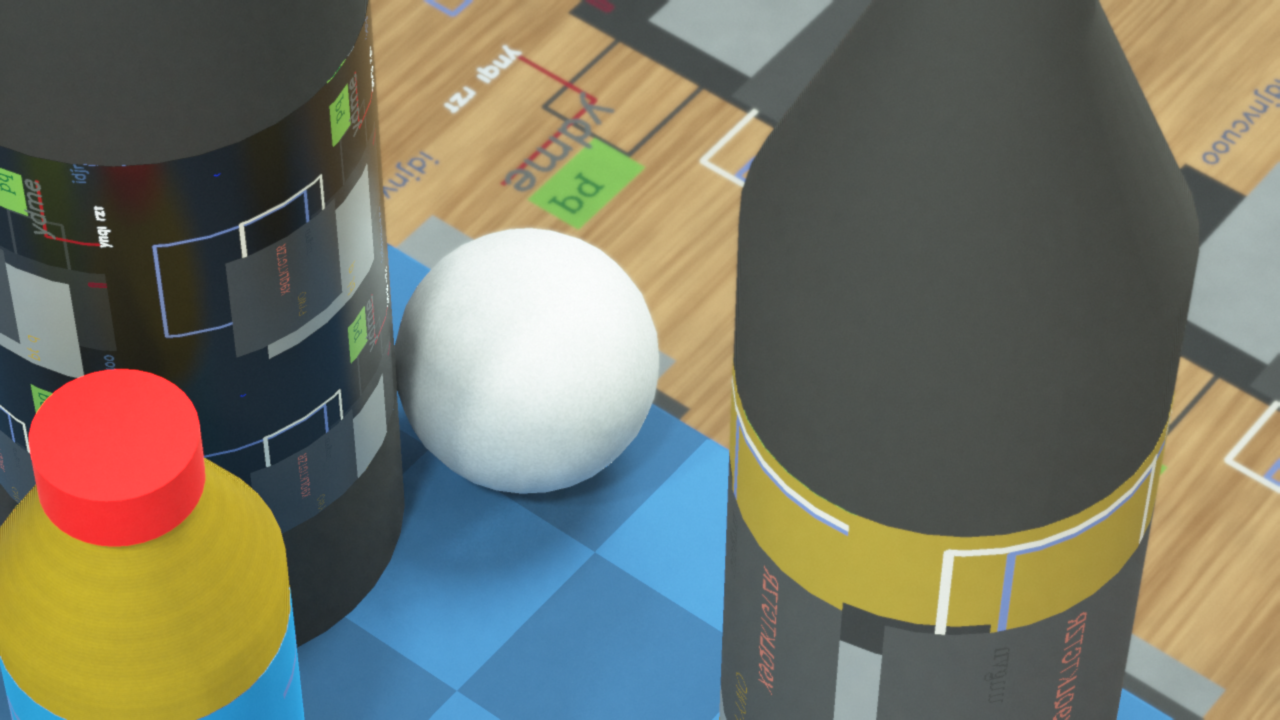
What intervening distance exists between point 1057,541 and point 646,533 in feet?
0.640

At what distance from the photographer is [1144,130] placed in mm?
597

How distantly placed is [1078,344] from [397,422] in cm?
23.1

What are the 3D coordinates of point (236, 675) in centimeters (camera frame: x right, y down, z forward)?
(-7.4, 5.8, 68.8)

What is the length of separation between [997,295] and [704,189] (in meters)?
1.486

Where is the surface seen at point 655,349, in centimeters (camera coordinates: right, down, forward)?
(0.3, -0.2, 80.2)

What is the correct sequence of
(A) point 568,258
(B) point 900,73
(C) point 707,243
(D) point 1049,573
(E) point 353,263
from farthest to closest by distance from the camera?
(C) point 707,243
(A) point 568,258
(E) point 353,263
(D) point 1049,573
(B) point 900,73

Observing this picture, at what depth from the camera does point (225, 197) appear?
68.4 cm

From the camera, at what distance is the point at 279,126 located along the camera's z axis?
26.74 inches

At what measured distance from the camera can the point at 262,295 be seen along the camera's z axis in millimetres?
708

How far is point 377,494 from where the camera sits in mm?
786

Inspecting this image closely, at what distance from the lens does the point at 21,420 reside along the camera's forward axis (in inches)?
29.13

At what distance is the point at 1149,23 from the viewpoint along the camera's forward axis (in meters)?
2.157

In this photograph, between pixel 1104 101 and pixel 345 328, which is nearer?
pixel 1104 101

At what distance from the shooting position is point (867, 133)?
0.587 metres

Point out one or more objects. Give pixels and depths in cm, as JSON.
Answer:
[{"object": "bottle", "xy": [141, 569], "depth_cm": 67.0}]

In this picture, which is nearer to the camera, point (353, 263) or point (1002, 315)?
point (1002, 315)
